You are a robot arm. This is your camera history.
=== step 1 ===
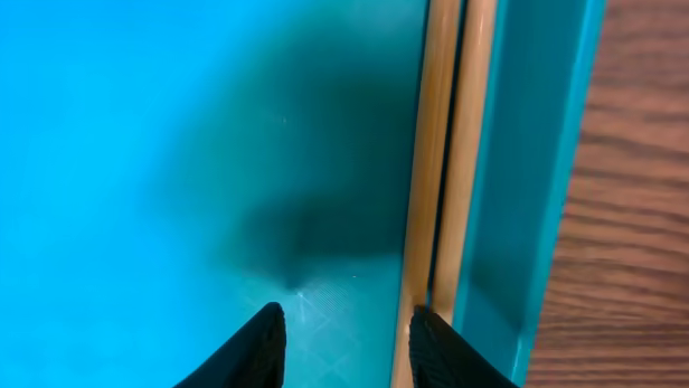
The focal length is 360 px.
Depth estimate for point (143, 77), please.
9.4 cm
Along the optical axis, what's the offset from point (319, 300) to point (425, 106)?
-2.0 cm
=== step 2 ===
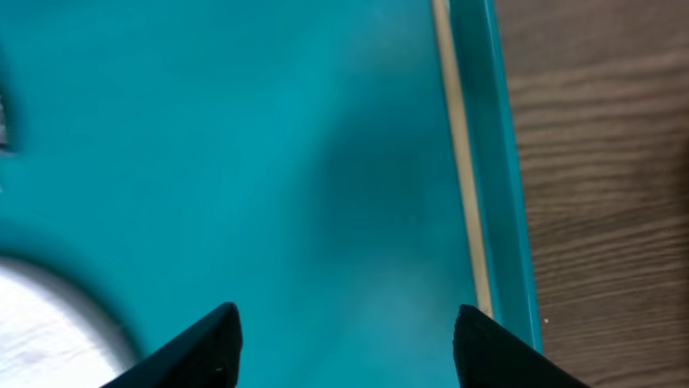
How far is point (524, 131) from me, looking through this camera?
16.8 cm
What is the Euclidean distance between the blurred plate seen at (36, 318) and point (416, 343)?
22.5 cm
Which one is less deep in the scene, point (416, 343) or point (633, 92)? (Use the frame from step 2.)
point (633, 92)
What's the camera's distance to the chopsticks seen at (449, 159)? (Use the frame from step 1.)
9.5 cm
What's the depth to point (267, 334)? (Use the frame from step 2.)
20.9 cm
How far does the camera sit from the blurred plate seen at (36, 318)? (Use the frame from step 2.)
21.6 cm
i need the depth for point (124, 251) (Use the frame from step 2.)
20.5 cm
